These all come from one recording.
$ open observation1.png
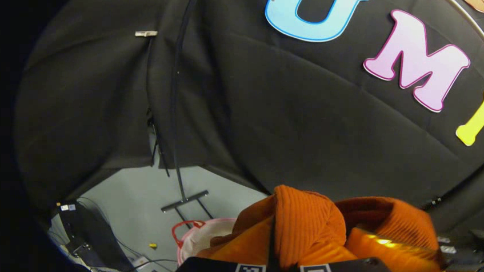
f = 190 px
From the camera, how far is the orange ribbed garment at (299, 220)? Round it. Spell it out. Ten centimetres
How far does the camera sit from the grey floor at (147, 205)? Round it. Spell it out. Eighty-six centimetres
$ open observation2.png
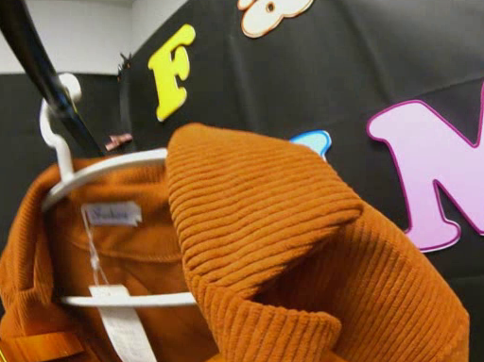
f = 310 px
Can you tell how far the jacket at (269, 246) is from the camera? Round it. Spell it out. Nine centimetres
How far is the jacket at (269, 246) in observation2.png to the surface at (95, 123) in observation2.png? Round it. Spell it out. One hundred eighteen centimetres
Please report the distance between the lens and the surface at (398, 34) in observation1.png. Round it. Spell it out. Twenty-eight centimetres
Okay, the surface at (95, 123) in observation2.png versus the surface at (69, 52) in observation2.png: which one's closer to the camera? The surface at (95, 123) in observation2.png
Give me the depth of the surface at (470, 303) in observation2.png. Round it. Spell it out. Thirty-six centimetres
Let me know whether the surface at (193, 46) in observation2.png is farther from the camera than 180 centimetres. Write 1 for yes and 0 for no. 0
